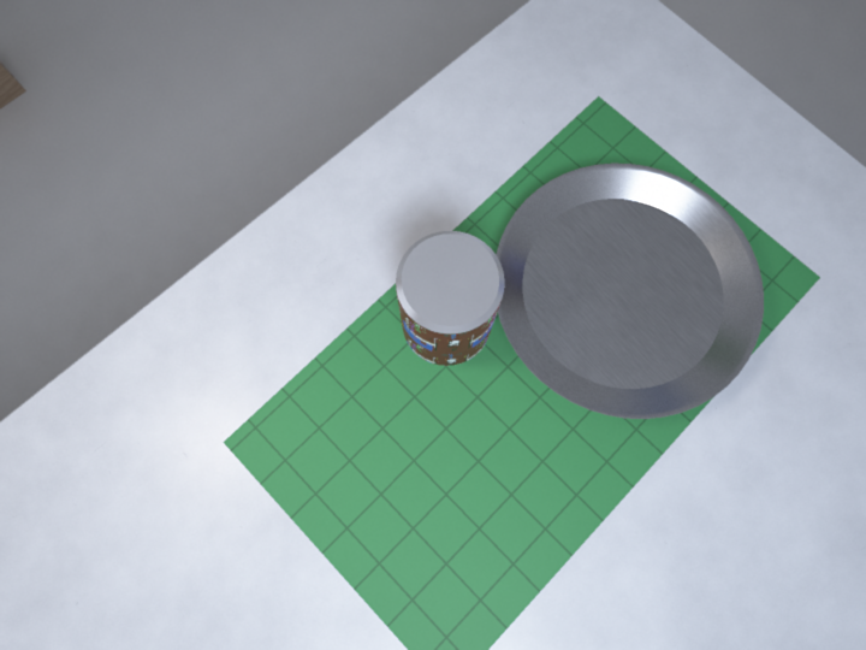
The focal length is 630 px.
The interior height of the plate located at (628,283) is 0.6 inches.
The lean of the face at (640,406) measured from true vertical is 59°.
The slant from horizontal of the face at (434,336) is 89°.
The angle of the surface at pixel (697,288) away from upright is 90°.
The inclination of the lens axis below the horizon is 74°.
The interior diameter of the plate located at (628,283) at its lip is 8.6 inches.
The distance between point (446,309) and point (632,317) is 7.5 inches.
